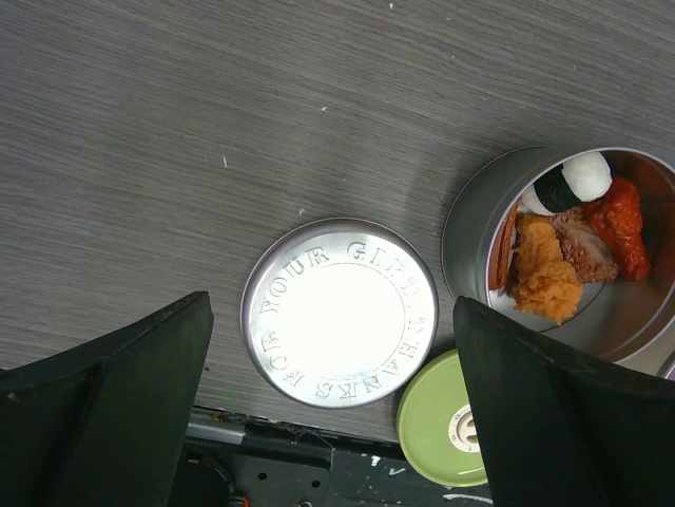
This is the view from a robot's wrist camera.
I'd like to know the distance between pixel (367, 400) and pixel (301, 216).
(a) 614 millimeters
(b) 64 millimeters
(c) 290 millimeters
(d) 137 millimeters
Answer:
d
I'd like to know the distance between pixel (104, 81) and pixel (38, 258).
(a) 114 millimeters
(b) 180 millimeters
Answer:
a
I'd like to know the distance between pixel (224, 73) and pixel (249, 456).
(a) 258 millimeters
(b) 169 millimeters
(c) 395 millimeters
Answer:
a
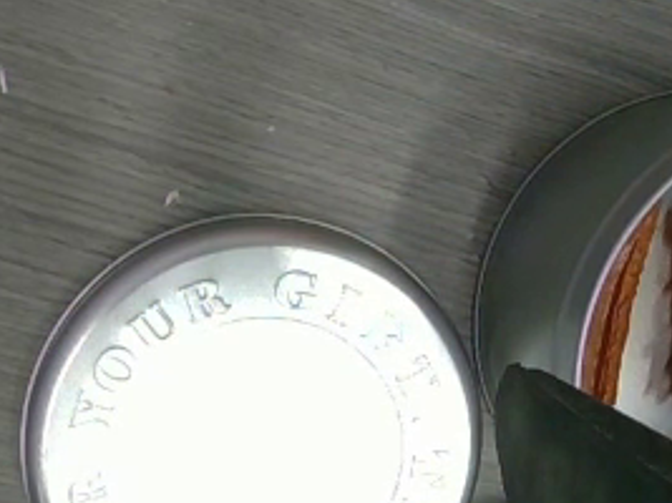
I'd like to know the distance between pixel (451, 94) and pixel (622, 139).
(a) 48 millimeters
(b) 27 millimeters
Answer:
a
I'd like to know the distance between pixel (230, 114) and pixel (288, 199).
(a) 127 millimeters
(b) 61 millimeters
(c) 29 millimeters
(d) 14 millimeters
Answer:
c
I'd like to know the distance between pixel (169, 242) and pixel (451, 448).
(a) 23 millimeters
(b) 62 millimeters
(c) 37 millimeters
(d) 102 millimeters
Answer:
d
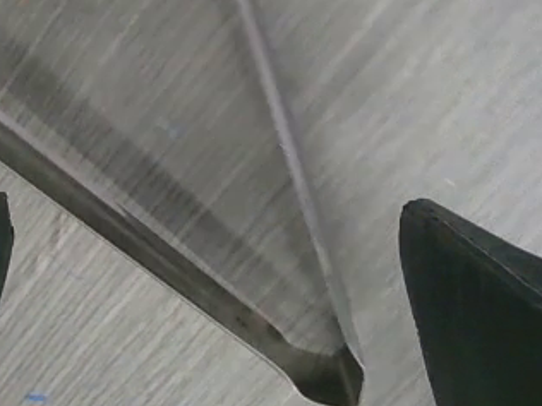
I'd like to know the distance between pixel (522, 232) and pixel (74, 168).
(a) 266 millimeters
(b) 141 millimeters
Answer:
b
I'd like to know the distance between pixel (84, 240) and pixel (487, 268).
(a) 71 millimeters
(b) 138 millimeters
(c) 267 millimeters
Answer:
b
I'd like to know the distance between pixel (369, 362) and pixel (240, 33).
(a) 124 millimeters
(b) 246 millimeters
Answer:
a
